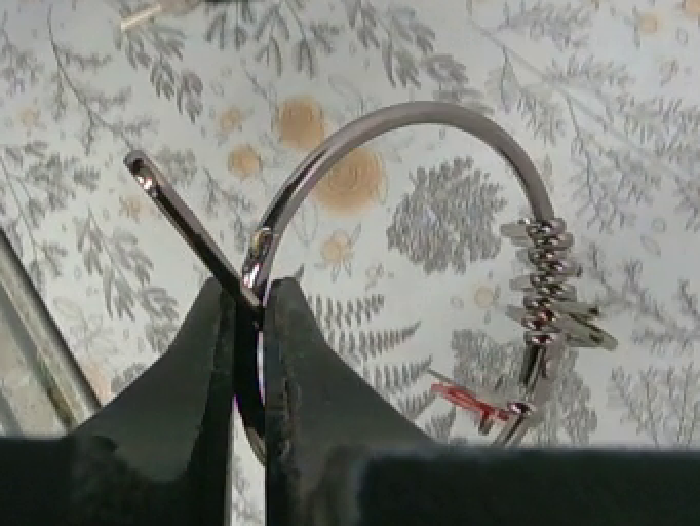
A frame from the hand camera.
the camera and the spot at pixel (579, 91) more than 0.2 metres apart?
yes
Depth of the spot at pixel (300, 95) from the viewer?
0.447 metres
How far apart are the spot at pixel (489, 313) and the spot at pixel (411, 206) in real space, point to point?
0.067 metres
Give the 3D distance separating the spot at pixel (629, 109) and the spot at pixel (579, 91).
0.026 metres
Estimate the real-world distance between the spot at pixel (165, 5) and the spot at pixel (300, 95).
0.108 metres
Depth reading at the spot at pixel (495, 116)?
0.428 metres
What depth does the camera see the spot at pixel (629, 109) at?
0.419 metres
